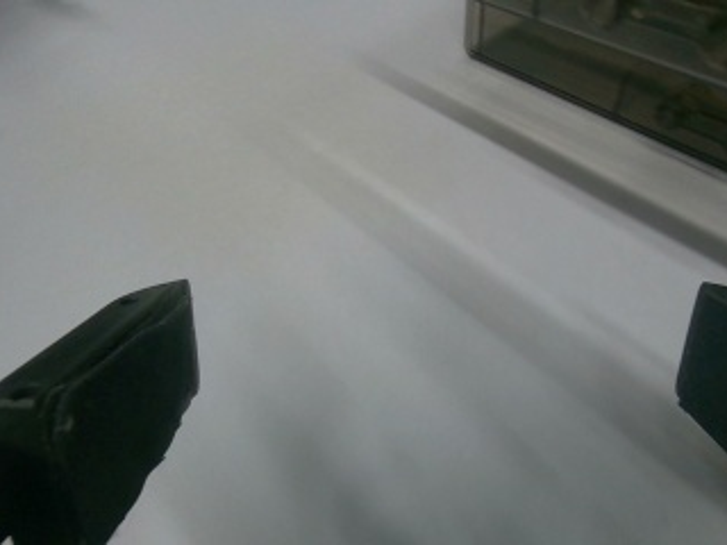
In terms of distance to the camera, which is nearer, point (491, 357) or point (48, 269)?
point (491, 357)

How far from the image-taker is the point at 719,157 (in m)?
0.174

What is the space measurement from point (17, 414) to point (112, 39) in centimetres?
30.8

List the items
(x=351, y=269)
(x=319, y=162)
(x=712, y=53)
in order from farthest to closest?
1. (x=319, y=162)
2. (x=351, y=269)
3. (x=712, y=53)

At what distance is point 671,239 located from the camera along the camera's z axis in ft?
0.530

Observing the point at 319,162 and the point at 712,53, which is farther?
the point at 319,162

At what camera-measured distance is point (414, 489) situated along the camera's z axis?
12.5cm

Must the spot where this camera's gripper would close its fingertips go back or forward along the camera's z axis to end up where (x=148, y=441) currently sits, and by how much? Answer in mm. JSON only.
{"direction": "back", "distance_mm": 36}

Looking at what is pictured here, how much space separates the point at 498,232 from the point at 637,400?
7.0 centimetres

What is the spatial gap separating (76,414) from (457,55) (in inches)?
9.37

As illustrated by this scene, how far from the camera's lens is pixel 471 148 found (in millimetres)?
202

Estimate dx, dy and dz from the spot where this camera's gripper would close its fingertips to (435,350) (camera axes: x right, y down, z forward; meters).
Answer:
(0.008, 0.017, 0.036)

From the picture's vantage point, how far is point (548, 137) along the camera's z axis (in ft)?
0.657

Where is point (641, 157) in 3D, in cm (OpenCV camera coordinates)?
(10.8, -4.5, 18.6)

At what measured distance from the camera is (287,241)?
18.3 centimetres

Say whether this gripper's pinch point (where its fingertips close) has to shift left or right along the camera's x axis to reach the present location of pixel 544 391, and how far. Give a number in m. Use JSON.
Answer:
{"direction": "right", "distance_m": 0.037}

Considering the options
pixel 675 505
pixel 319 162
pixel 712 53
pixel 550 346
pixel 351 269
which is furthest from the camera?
pixel 319 162

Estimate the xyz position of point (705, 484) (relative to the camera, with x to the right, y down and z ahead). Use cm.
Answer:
(8.4, 5.2, 11.6)

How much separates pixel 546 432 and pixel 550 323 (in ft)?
0.113

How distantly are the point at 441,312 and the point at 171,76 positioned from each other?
204mm

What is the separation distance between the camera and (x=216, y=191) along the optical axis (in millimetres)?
204

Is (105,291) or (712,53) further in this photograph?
(105,291)

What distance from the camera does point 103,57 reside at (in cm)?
28.6

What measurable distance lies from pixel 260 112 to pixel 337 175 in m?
0.063

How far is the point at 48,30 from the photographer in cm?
31.5

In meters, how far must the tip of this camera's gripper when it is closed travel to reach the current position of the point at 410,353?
0.041

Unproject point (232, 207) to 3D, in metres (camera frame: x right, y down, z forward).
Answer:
(-0.051, -0.026, 0.198)
